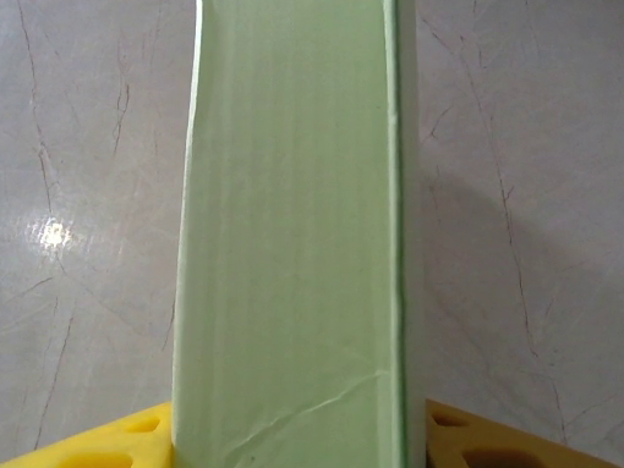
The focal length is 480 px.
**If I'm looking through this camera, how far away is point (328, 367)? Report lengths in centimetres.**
about 7.2 cm

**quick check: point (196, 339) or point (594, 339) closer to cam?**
point (196, 339)

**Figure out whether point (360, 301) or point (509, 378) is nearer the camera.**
point (360, 301)

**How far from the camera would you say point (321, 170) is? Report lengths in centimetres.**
about 8.0 cm

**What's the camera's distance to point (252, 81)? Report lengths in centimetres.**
about 8.5 cm

